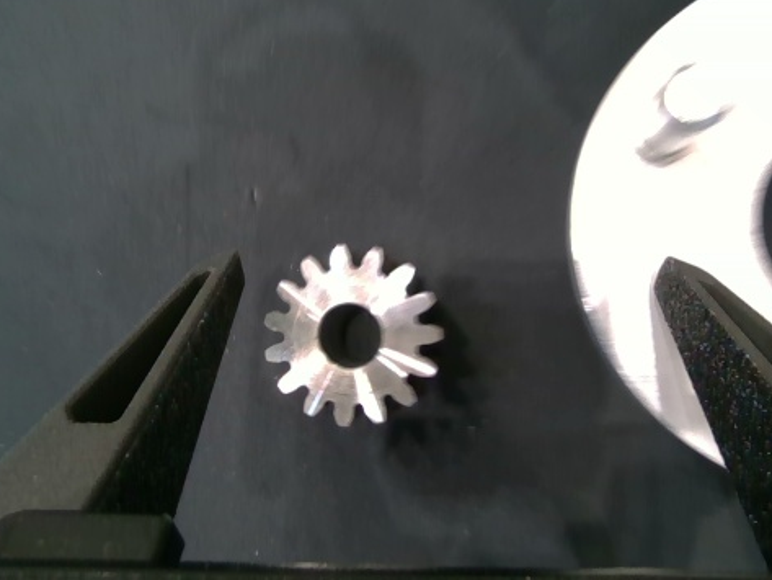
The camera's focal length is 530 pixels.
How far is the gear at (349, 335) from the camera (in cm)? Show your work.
Actual size ≈ 3.7 cm
Opposite edges: (285, 338), (442, 331)
Size in pixels = √((442 - 285)² + (338 - 331)²) = 157 px
Distance from the camera = focal length × actual size / size in pixels = 530 × 3.7 / 157 = 12.5 cm
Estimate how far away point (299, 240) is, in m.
0.150
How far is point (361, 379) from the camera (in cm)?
12.2
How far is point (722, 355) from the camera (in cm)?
9.7
